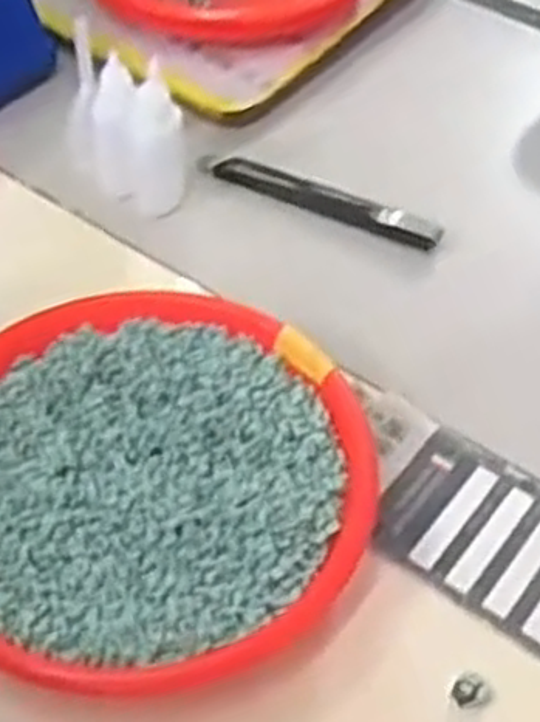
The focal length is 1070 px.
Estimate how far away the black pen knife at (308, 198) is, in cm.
54.2
